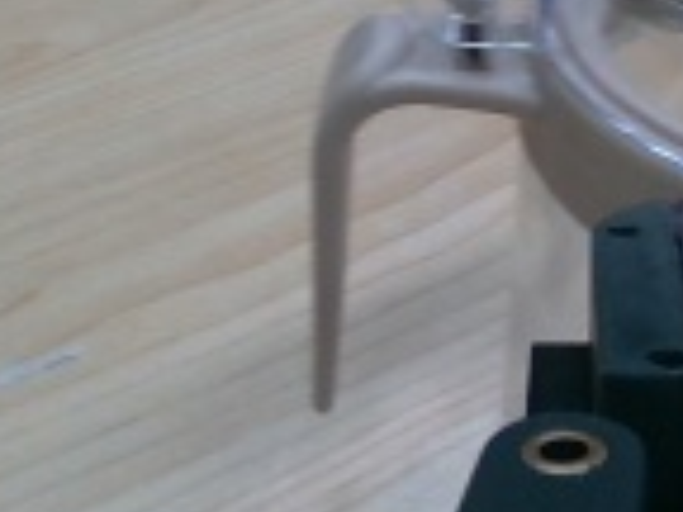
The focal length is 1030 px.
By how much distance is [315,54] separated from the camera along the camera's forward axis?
29.9 centimetres

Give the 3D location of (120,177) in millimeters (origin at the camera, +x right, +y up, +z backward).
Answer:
(-50, 19, -261)

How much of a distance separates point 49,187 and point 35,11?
0.08m

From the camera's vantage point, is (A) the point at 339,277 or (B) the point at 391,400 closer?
(A) the point at 339,277

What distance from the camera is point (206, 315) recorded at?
0.740 ft

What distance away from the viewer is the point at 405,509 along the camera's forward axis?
0.19 m

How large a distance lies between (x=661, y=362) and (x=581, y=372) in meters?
0.01

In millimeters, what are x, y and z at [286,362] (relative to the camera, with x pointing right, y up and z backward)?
(-10, -21, -215)

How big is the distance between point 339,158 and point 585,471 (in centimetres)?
8.4

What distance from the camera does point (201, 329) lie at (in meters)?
0.22

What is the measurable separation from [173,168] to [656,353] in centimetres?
19.7

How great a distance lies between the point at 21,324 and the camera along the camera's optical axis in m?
0.23

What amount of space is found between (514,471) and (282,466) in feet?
0.43

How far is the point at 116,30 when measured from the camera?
31.1 cm

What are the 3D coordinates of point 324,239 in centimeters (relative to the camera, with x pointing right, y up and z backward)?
(-0.2, 0.2, -15.7)

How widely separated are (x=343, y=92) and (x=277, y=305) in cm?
9.7

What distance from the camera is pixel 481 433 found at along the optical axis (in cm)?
19.7

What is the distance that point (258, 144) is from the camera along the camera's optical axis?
0.881ft

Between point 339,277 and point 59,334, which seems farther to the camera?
point 59,334

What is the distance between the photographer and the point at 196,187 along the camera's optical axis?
25.7 cm
